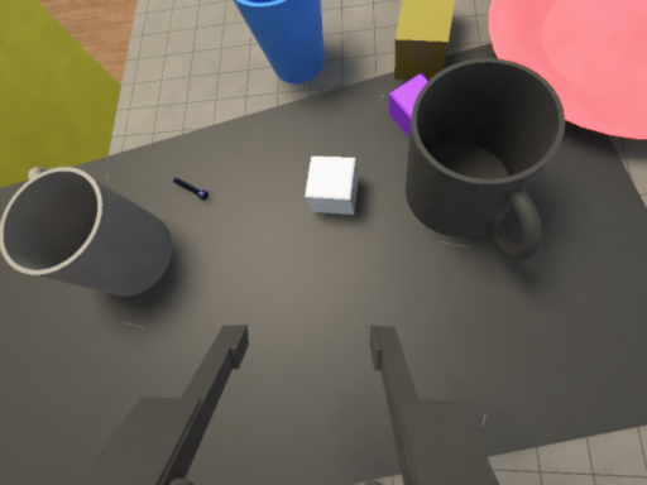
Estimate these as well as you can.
The bolt near (191, 188) appears at a camera distance of 349 millimetres.
Measured in 3D, the distance from the surface at (267, 158) to the cup near (287, 35) is 101 millimetres.
The estimated distance from the bolt near (191, 188) to the cube near (332, 185) is 137 millimetres.
The block near (405, 101) sits 312 millimetres from the camera.
The depth of the surface at (267, 158) exceeds that of the cube near (332, 185) by 57 millimetres.
